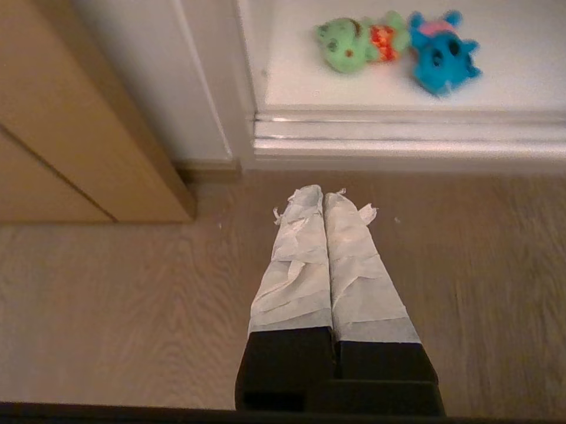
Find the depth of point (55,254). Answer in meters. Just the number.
0.750

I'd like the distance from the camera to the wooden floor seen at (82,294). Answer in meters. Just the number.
0.715

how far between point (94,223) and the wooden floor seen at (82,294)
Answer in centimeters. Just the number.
14.2

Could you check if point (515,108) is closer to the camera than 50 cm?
nope

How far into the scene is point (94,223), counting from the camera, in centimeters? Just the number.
76.6

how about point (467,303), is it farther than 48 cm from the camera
yep

